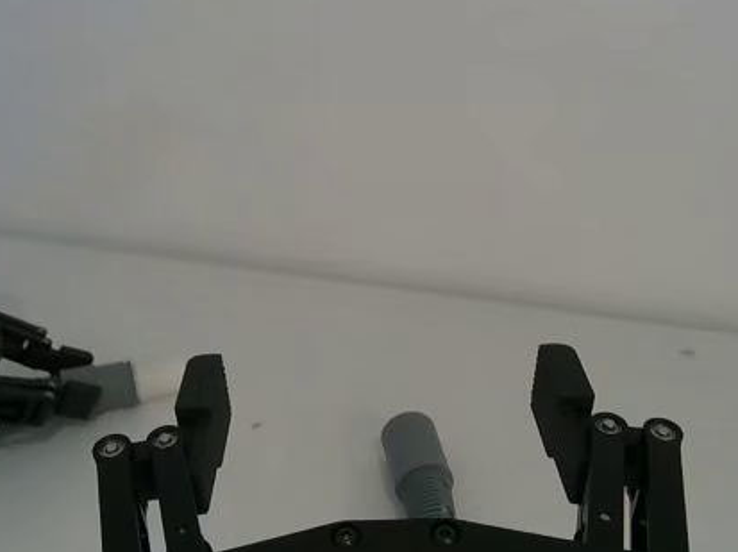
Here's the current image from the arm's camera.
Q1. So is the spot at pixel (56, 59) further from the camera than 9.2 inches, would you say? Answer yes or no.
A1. Yes.

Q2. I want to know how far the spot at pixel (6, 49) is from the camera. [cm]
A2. 44.5

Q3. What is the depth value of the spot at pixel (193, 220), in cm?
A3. 49.0

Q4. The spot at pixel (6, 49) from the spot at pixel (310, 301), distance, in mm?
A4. 252

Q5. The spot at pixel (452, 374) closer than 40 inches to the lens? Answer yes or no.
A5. Yes.

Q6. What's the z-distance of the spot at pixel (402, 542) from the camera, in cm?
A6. 11.5

